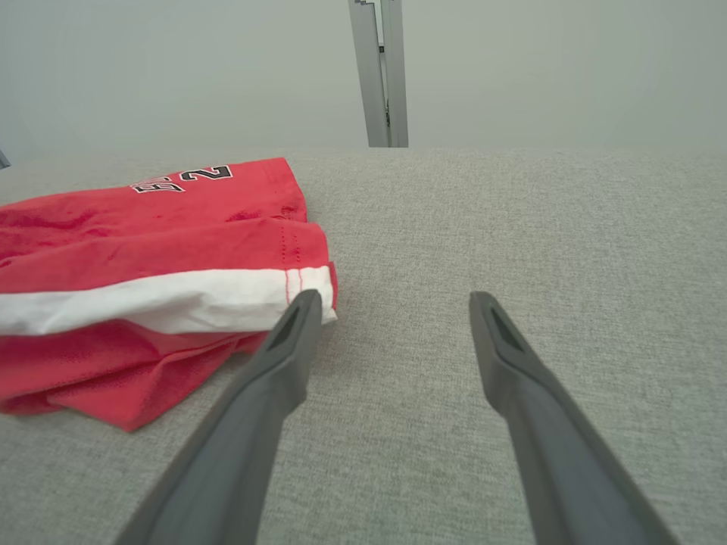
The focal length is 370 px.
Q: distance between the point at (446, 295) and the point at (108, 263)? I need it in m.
0.153 metres.
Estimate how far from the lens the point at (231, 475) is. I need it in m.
0.061 metres.
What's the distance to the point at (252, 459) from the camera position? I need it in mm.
66 millimetres.
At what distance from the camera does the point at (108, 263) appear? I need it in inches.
6.0 inches.
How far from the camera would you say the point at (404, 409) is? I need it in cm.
15.5 centimetres.
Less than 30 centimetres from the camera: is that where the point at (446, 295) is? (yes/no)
Yes.
